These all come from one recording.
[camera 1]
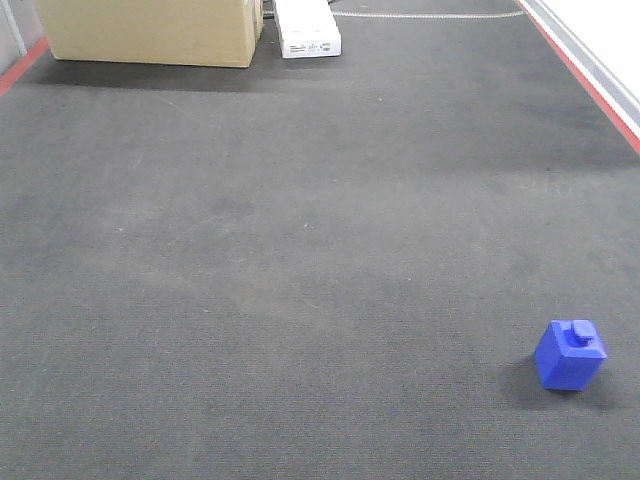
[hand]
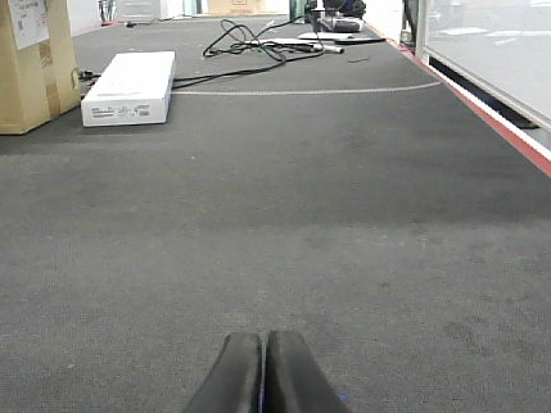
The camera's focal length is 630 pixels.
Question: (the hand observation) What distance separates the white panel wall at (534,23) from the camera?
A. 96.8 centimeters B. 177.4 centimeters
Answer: A. 96.8 centimeters

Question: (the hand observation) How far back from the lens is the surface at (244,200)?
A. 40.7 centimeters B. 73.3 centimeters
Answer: B. 73.3 centimeters

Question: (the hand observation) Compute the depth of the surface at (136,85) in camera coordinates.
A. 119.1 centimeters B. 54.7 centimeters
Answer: A. 119.1 centimeters

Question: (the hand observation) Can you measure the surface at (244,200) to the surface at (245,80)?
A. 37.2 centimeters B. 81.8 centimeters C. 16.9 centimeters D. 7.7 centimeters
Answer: B. 81.8 centimeters

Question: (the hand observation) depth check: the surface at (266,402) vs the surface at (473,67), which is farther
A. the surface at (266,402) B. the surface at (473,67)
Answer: B. the surface at (473,67)

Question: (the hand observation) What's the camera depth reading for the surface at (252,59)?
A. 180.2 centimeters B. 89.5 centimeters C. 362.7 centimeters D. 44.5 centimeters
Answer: A. 180.2 centimeters

